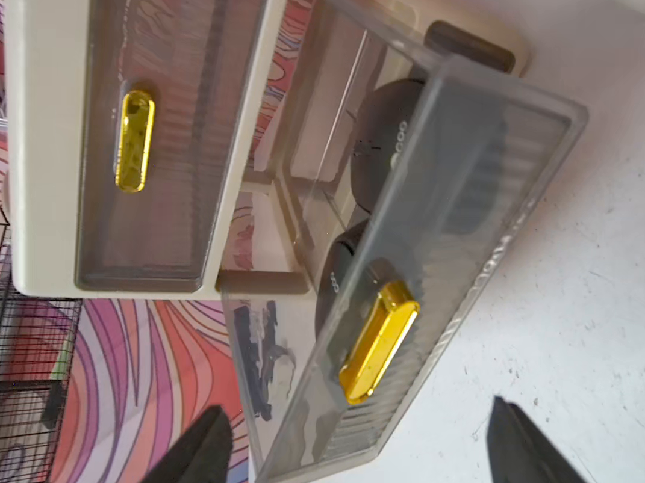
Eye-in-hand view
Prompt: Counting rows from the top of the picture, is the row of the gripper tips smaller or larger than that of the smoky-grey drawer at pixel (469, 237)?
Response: Larger.

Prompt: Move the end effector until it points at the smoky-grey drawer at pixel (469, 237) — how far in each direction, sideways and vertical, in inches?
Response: Right by 1.4 inches and up by 0.5 inches.

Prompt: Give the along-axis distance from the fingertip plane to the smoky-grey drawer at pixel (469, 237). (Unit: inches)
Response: ~2.2 inches.

